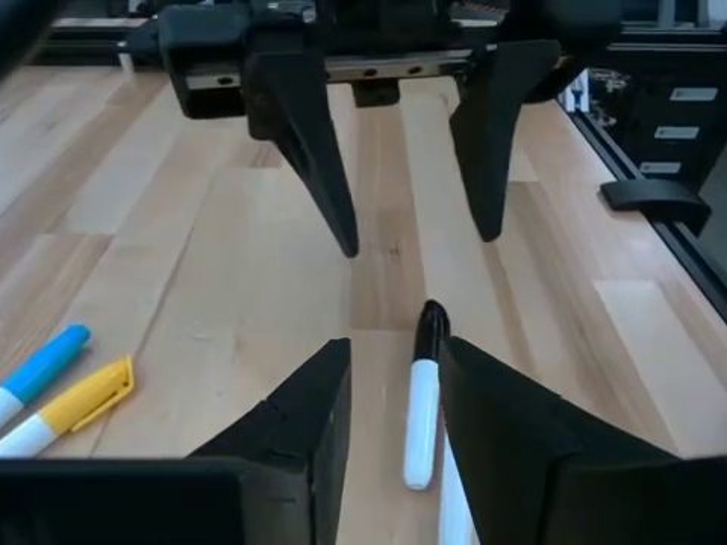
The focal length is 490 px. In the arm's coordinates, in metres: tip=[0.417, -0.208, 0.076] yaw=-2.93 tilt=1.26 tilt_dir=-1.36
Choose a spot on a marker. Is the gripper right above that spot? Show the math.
Marker: pixel (20, 391)
Where the gripper would land: (391, 535)
Error right in the image ≈ -0.143 m
Error up in the image ≈ 0.049 m
Image right, in the arm's axes = (cos(yaw), sin(yaw)) = (cos(-2.93), sin(-2.93)) = (-0.978, -0.210)
Image up, in the arm's axes = (-sin(yaw), cos(yaw)) = (0.210, -0.978)
Move = error right · image right + error up · image up = -0.143 · (-0.978, -0.210) + 0.049 · (0.210, -0.978) = (0.150, -0.018) m
New position = tip + move = (0.417, -0.208) + (0.150, -0.018) = (0.567, -0.226) m
Distance to move = √(0.150² + (-0.018)²) = 0.151 m
Lined up (within 0.02 m)? 0.151 ≥ 0.02, so no
